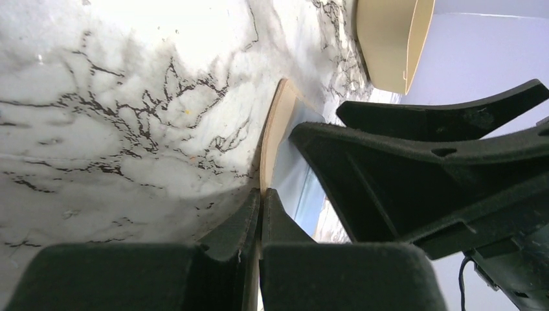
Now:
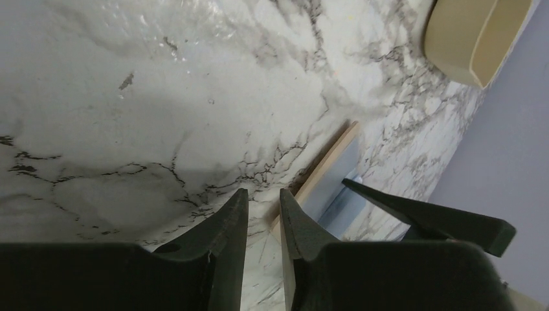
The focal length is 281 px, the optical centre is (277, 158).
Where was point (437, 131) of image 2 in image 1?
hidden
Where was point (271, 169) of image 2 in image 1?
[160, 111]
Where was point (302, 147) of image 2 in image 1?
[220, 91]
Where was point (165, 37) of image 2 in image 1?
out of view
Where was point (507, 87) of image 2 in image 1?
hidden
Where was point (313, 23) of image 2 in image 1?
out of view
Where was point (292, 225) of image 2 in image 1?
on the gripper
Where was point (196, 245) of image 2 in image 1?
on the gripper
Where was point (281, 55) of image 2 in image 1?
out of view
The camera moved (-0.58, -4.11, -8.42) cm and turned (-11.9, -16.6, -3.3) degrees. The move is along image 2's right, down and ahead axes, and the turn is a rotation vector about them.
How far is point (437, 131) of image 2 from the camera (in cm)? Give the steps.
In image 1: hidden, so can't triangulate
Estimated depth ≈ 46.8 cm
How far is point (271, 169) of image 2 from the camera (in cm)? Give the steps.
In image 1: (160, 111)
Lens distortion: small
Corrected for the turn = (160, 111) rotated by (11.9, 16.6, 3.3) degrees = (248, 49)
Parallax in y = 49 − 169 = -120 px
Pixels from centre = 49 − 158 = -109 px
Depth = (focal length × move down − pixels from centre × move ahead) / parallax = (281 × (-4.11) − (-109) × (-8.42)) / (-120) = (-1154.91 − 917.78) / (-120) = -2072.69 / (-120) = 17.3 cm
